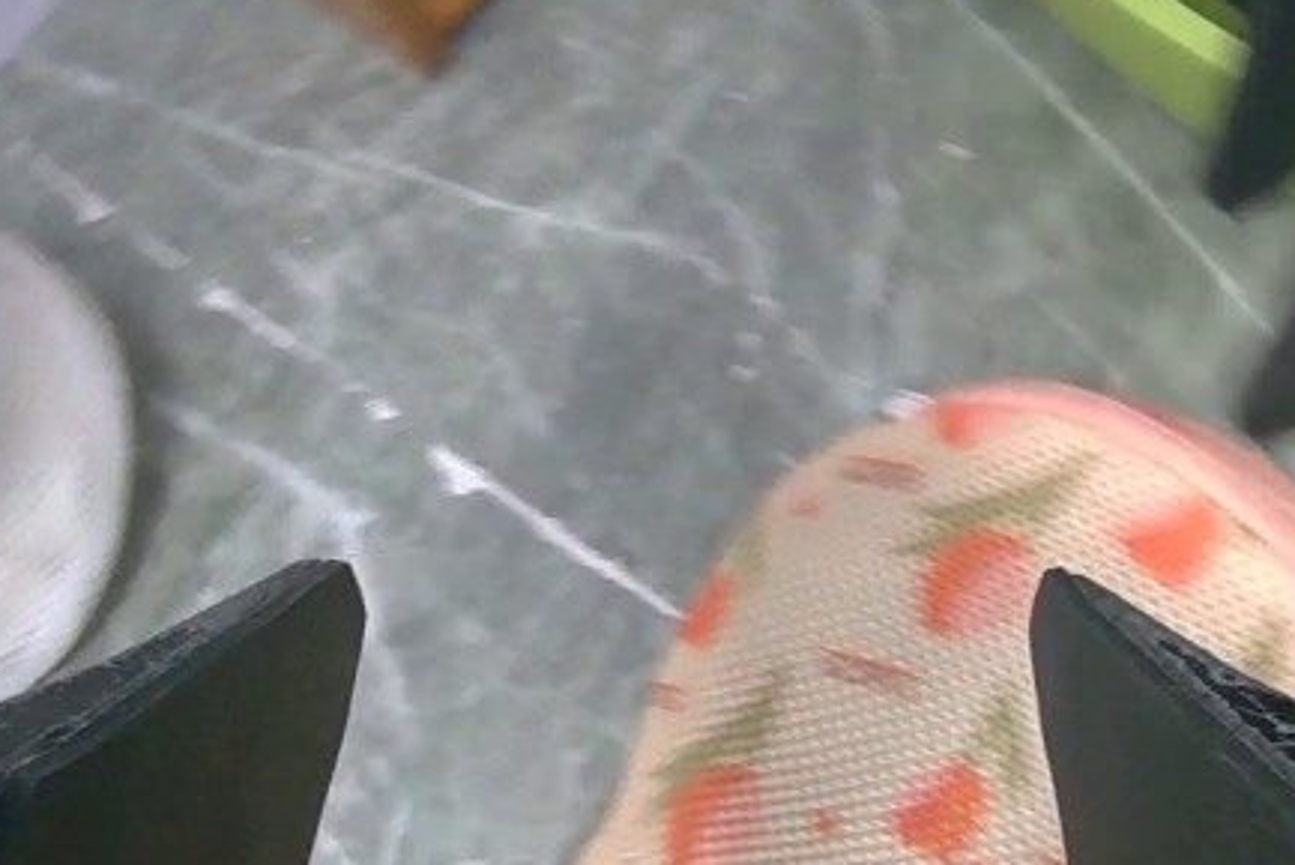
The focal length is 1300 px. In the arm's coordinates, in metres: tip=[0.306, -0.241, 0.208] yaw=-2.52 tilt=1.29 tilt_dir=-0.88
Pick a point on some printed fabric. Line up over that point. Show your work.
Printed fabric: at (886, 827)
Going straight down, the gripper lands at: (885, 781)
Gap right in the picture: about 0.000 m
Gap up in the picture: about -0.010 m
Picture right, in the arm's axes = (cos(yaw), sin(yaw)) = (cos(-2.52), sin(-2.52)) = (-0.813, -0.582)
Picture up, in the arm's axes = (-sin(yaw), cos(yaw)) = (0.582, -0.813)
Move = gap right * picture right + gap up * picture up = 0.000 * (-0.813, -0.582) + (-0.010) * (0.582, -0.813) = (-0.006, 0.008) m
Goal = tip + move = (0.306, -0.241) + (-0.006, 0.008) = (0.300, -0.233) m
Distance to move = sqrt((-0.006)^2 + 0.008^2) = 0.010 m
Lined up before moving (within 0.02 m)? 0.010 < 0.02, so yes
